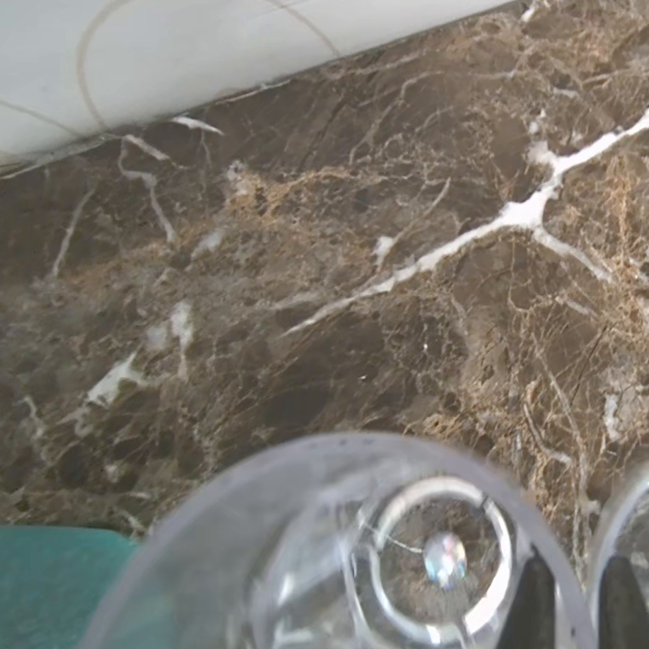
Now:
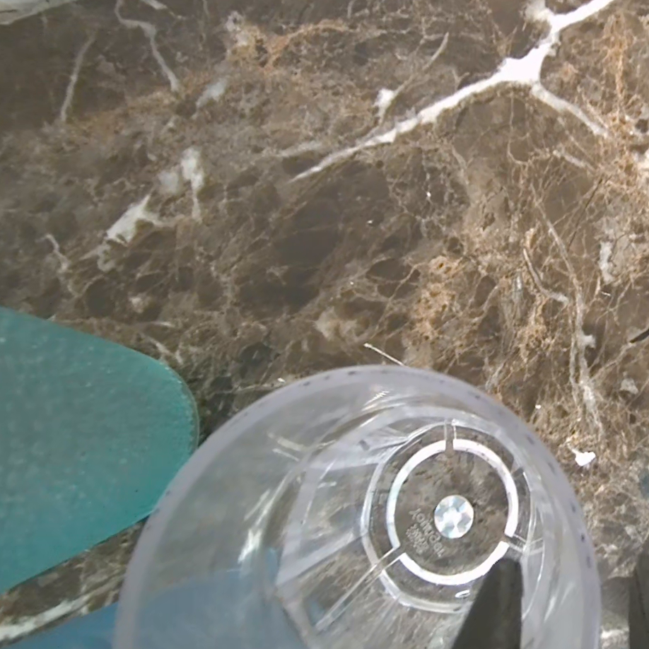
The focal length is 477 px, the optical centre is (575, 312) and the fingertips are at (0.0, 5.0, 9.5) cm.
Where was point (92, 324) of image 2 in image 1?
[63, 497]
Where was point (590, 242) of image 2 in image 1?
[594, 395]
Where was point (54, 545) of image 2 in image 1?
out of view
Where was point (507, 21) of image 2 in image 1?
[510, 165]
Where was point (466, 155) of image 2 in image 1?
[466, 303]
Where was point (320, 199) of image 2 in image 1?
[312, 353]
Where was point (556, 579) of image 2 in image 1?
out of view
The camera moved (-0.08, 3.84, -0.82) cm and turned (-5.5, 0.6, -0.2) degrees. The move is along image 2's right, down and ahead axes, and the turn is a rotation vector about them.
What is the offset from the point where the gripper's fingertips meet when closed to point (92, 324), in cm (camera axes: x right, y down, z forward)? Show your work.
Match in image 1: (63, 497)
Lens distortion: small, but non-square pixels can throw off triangulation
Estimated depth ~ 17.3 cm
Right of the camera = (x - centre x) * depth / focal length = (92 - 575) * 17.3 / 477 = -17.5 cm
Down from the camera = (y - centre y) * depth / focal length = (324 - 312) * 17.3 / 477 = 0.4 cm
Offset = (right, down, depth) - fingertips = (-17.5, 0.4, 17.3) - (0.0, 5.0, 9.5) = (-17.5, -4.6, 7.8) cm
Is that point where the fingertips would close? no
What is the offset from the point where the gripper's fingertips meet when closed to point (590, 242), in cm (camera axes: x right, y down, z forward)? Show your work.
Match in image 1: (594, 395)
Lens distortion: small, but non-square pixels can throw off triangulation
Estimated depth ~ 19.1 cm
Right of the camera ~ 0.6 cm
Down from the camera ~ -2.6 cm
Offset = (right, down, depth) - fingertips = (0.6, -2.6, 19.1) - (0.0, 5.0, 9.5) = (0.6, -7.6, 9.6) cm
Is that point where the fingertips would close? no
